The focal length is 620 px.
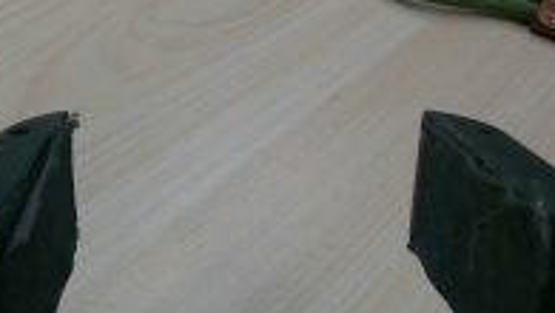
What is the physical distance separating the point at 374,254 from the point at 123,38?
0.116m

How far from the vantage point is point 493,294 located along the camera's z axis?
8.4 cm

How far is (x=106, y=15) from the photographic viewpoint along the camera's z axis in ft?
0.749

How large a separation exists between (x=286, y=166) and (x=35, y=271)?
130 mm

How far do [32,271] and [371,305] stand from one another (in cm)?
12.0

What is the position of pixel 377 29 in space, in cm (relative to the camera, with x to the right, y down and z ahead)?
(3.9, -5.1, 25.0)

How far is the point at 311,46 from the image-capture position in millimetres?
237

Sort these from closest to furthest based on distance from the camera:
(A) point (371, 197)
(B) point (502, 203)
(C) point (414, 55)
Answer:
1. (B) point (502, 203)
2. (A) point (371, 197)
3. (C) point (414, 55)

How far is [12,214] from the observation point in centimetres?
7.2

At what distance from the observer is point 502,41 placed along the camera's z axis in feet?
0.848

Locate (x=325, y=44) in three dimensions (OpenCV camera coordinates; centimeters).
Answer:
(1.8, -4.4, 24.0)

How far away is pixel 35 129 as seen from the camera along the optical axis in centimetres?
9.0

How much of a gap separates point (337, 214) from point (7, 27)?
0.136 metres

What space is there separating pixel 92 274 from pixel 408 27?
15.9cm

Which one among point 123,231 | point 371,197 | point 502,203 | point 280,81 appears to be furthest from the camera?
point 280,81

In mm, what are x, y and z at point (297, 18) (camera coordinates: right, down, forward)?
(7, -55, 245)

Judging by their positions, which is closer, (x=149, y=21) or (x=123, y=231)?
(x=123, y=231)

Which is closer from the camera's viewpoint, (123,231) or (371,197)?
(123,231)

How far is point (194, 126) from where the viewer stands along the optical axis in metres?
0.204

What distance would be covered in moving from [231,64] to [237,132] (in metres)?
0.031

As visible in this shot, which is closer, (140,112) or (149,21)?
(140,112)

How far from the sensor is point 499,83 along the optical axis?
243mm

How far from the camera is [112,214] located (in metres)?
0.180
